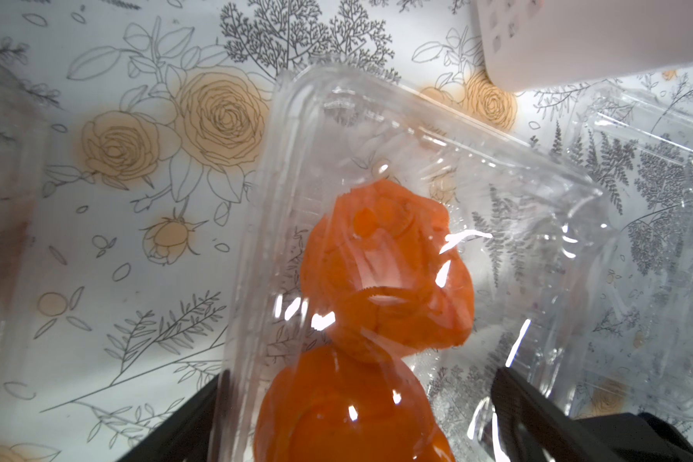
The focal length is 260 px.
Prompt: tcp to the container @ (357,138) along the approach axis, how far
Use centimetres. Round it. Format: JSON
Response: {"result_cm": 8}

